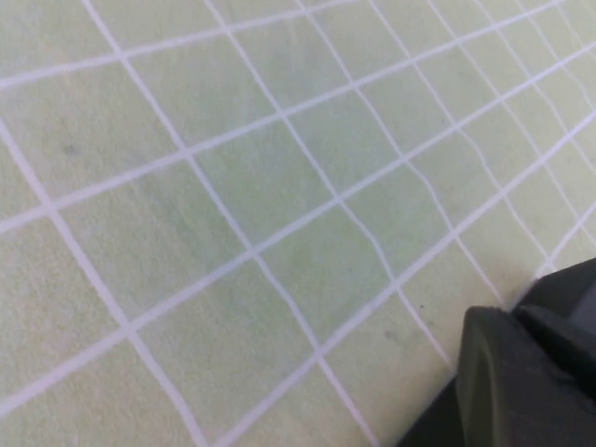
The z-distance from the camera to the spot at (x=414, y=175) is 248 millimeters.
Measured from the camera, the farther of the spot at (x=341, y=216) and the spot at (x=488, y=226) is the spot at (x=488, y=226).
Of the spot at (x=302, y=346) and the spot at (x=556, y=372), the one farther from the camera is the spot at (x=302, y=346).
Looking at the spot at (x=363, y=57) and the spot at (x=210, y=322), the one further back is the spot at (x=363, y=57).
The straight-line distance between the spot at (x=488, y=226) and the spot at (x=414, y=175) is 45 millimeters.
